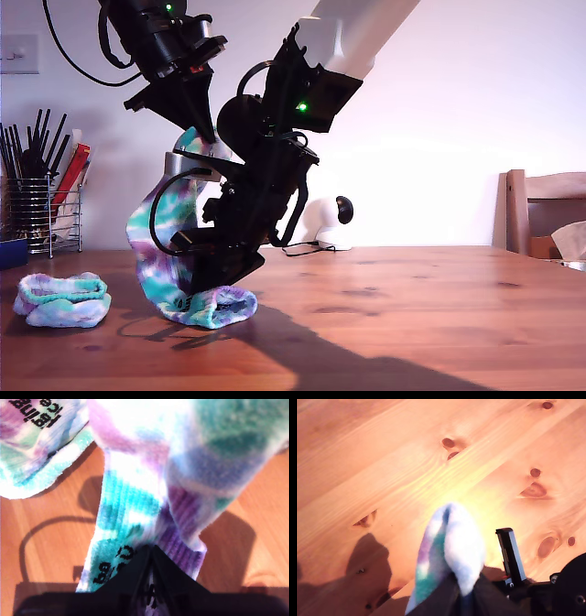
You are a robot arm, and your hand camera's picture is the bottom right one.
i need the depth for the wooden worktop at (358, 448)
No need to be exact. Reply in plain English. The depth is 32cm.
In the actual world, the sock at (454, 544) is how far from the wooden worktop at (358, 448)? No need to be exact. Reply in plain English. They're about 25cm apart.
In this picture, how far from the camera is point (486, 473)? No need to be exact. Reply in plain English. That's 34cm.
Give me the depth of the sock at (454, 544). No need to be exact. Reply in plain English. Maybe 11cm.
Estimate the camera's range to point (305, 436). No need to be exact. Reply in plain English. 31cm or so.
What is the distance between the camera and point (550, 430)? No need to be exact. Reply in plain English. 37cm, roughly.
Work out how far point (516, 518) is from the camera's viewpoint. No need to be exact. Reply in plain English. Its depth is about 34cm.
